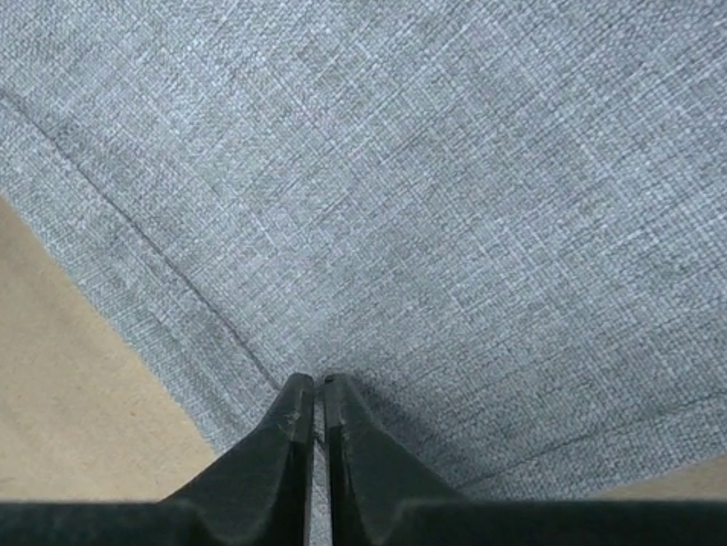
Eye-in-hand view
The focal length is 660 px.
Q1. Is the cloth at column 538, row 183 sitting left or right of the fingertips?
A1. The cloth? right.

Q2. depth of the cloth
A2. I'd say 12.3 cm.

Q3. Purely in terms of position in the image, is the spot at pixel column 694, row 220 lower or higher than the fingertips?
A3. In the image, the spot at pixel column 694, row 220 appears higher than the fingertips.

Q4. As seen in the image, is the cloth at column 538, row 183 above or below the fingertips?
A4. In the image, the cloth at column 538, row 183 is above the fingertips.

